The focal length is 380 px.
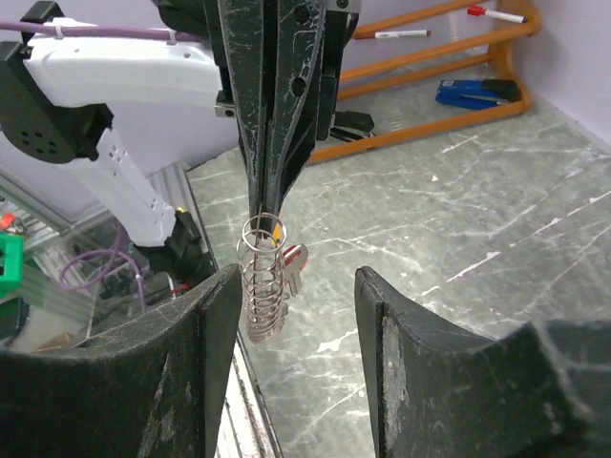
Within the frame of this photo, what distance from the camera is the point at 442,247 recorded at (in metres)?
0.620

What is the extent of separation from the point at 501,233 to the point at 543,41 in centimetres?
38.0

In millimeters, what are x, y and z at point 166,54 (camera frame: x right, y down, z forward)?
(-118, -138, 301)

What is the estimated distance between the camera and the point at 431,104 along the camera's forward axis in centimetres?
79.6

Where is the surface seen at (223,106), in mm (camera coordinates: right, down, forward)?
(-59, -79, 248)

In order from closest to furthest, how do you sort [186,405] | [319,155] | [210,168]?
[186,405]
[319,155]
[210,168]

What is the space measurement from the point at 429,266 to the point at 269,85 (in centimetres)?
48.4

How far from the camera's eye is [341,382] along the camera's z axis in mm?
543

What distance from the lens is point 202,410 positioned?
3.60 inches

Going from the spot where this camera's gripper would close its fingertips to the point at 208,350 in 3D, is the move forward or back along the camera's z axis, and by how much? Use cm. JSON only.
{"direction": "back", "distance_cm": 5.2}

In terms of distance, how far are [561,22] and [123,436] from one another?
82.8 centimetres

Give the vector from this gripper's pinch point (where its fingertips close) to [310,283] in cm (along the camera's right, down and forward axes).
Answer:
(0.0, 8.1, 48.8)

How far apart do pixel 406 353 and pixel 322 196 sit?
671 millimetres

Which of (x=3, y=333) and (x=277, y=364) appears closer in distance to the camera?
(x=277, y=364)

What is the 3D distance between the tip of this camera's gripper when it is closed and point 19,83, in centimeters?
31.7

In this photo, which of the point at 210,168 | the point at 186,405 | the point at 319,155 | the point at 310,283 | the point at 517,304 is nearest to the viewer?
the point at 186,405

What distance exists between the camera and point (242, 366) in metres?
0.586

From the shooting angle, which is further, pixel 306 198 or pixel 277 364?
pixel 306 198

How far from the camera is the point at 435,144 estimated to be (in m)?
0.738

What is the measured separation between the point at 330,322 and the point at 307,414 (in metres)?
0.137

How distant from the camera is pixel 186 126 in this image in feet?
2.695

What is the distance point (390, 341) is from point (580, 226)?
65.0 cm

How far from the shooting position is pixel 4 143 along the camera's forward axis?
68.1cm

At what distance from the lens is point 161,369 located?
0.068 metres

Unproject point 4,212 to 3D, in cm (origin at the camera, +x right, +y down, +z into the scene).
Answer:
(-72.8, -3.3, 87.7)

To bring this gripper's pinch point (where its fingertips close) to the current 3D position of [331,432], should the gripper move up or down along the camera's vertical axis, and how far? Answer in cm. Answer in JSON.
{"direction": "down", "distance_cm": 26.6}

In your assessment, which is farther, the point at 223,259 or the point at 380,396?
the point at 223,259
